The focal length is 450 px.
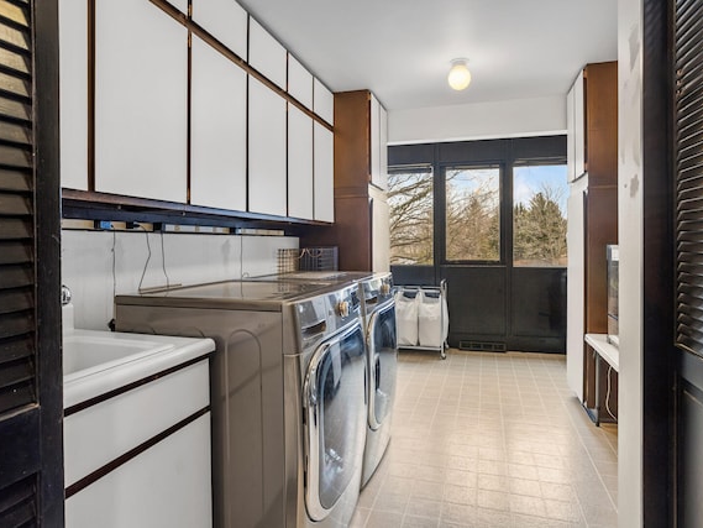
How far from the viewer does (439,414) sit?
3.20m

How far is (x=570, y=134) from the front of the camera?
364 cm

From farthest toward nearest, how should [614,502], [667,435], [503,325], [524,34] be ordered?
[503,325] → [524,34] → [614,502] → [667,435]

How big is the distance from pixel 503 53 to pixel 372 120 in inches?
45.4

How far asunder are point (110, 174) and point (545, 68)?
3035mm

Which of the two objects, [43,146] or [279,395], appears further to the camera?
[279,395]

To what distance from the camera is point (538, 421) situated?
120 inches

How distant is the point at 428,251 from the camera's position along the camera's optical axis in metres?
5.42

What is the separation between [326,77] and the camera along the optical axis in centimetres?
338

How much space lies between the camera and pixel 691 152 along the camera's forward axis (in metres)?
1.18

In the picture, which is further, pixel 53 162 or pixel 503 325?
pixel 503 325

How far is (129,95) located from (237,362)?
1.02 meters

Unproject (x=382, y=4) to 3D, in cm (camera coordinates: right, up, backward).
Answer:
(17, 139, -239)

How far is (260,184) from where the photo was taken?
2.51 meters

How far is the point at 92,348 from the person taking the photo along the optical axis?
5.15 ft

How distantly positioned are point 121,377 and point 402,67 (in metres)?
2.85

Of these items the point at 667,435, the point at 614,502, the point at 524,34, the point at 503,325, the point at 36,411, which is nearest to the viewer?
the point at 36,411

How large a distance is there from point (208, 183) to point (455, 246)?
3788 millimetres

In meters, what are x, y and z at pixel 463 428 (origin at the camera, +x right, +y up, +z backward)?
(0.75, -1.09, -2.95)

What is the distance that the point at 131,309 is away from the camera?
1.75m

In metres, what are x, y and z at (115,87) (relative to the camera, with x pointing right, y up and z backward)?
(-0.80, 0.60, -1.53)

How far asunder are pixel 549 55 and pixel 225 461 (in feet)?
10.2

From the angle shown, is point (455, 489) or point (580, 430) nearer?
point (455, 489)
